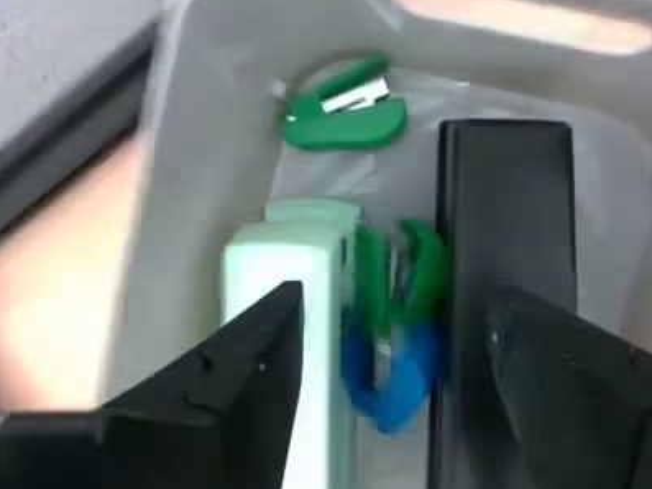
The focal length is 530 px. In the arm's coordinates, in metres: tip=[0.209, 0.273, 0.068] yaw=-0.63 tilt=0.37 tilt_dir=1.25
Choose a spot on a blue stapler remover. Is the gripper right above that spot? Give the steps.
Blue stapler remover: at (386, 373)
Spot straight below the gripper: (396, 270)
Error right in the picture ≈ -0.002 m
Error up in the picture ≈ -0.023 m
Picture right, in the arm's axes = (cos(yaw), sin(yaw)) = (cos(-0.63), sin(-0.63)) = (0.808, -0.589)
Picture up, in the arm's axes = (-sin(yaw), cos(yaw)) = (0.589, 0.808)
Move = error right × picture right + error up × picture up = -0.002 × (0.808, -0.589) + (-0.023) × (0.589, 0.808) = (-0.015, -0.017) m
New position = tip + move = (0.209, 0.273) + (-0.015, -0.017) = (0.194, 0.256) m
Distance to move = √((-0.015)² + (-0.017)²) = 0.023 m
Lined up (within 0.02 m)? 0.023 ≥ 0.02, so no
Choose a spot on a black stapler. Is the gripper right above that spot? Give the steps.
Black stapler: at (506, 233)
Spot straight below the gripper: (396, 270)
Error right in the picture ≈ 0.026 m
Error up in the picture ≈ 0.013 m
Picture right, in the arm's axes = (cos(yaw), sin(yaw)) = (cos(-0.63), sin(-0.63)) = (0.808, -0.589)
Picture up, in the arm's axes = (-sin(yaw), cos(yaw)) = (0.589, 0.808)
Move = error right × picture right + error up × picture up = 0.026 × (0.808, -0.589) + 0.013 × (0.589, 0.808) = (0.029, -0.005) m
New position = tip + move = (0.209, 0.273) + (0.029, -0.005) = (0.238, 0.268) m
Distance to move = √(0.029² + (-0.005)²) = 0.029 m
Lined up (within 0.02 m)? 0.029 ≥ 0.02, so no
